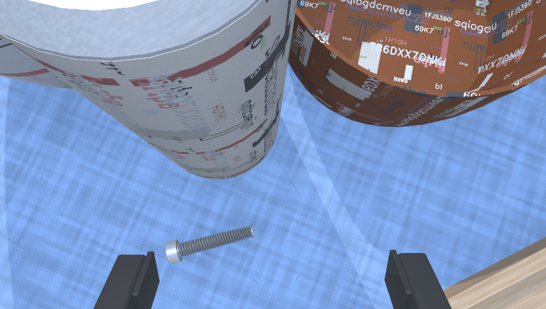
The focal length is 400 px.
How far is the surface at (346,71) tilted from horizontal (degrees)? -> 90
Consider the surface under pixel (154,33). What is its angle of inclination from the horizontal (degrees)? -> 45
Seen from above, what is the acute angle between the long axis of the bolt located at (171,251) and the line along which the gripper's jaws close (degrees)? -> 14
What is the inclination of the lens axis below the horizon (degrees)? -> 79
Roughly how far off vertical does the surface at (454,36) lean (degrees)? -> 90
